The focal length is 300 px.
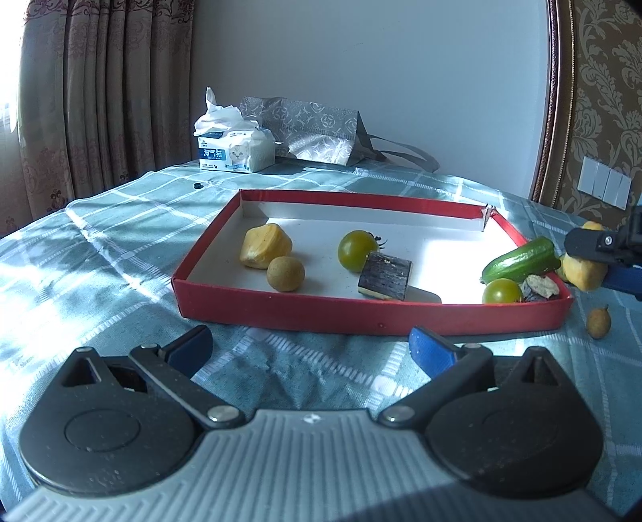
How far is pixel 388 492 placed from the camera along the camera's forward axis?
38 millimetres

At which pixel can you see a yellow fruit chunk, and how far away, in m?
(265, 246), 0.245 m

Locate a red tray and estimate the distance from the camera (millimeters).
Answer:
[373, 317], 183 millimeters

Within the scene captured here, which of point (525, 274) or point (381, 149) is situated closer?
point (525, 274)

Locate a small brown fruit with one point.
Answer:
(598, 319)

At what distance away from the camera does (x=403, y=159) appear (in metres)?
0.631

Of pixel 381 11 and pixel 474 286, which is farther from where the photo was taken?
pixel 381 11

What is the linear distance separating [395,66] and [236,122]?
49.7cm

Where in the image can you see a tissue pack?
[235,147]

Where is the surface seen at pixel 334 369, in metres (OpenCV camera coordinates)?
(0.014, 0.069, 0.171)

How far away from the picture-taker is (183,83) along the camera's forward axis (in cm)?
102.0

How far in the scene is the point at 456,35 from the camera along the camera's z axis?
564 millimetres

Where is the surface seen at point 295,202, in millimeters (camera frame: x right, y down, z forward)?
(-19, -61, 347)

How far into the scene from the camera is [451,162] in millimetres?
727

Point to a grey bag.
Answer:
(305, 131)

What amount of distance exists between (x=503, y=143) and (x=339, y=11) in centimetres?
61.9

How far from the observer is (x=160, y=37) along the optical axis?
0.775m

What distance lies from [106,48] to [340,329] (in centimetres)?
111.1

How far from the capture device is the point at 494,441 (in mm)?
44

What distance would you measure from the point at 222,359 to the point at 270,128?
1.818 feet

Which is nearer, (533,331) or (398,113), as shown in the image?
(533,331)

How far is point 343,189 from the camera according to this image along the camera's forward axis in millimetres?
474
